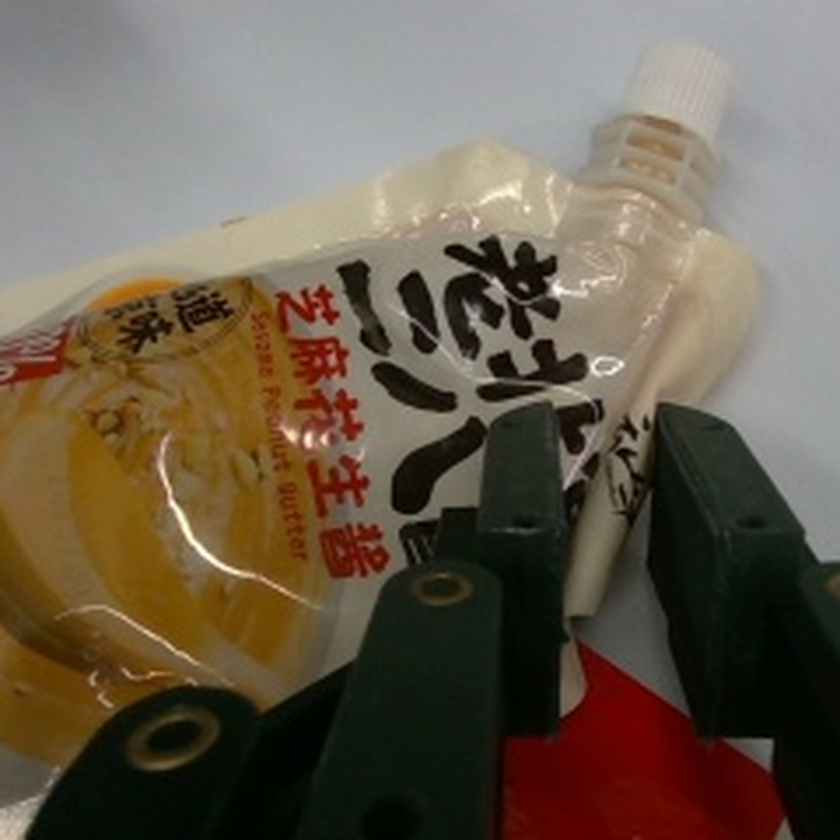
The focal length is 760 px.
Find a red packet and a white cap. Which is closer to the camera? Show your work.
Red packet: pixel (621, 750), depth ≈ 8.7 cm
White cap: pixel (673, 82), depth ≈ 12.5 cm
Comparison: 8.7 < 12.5
Closer to the camera: red packet
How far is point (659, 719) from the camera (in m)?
0.09
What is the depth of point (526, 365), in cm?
9.7
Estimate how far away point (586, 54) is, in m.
0.15
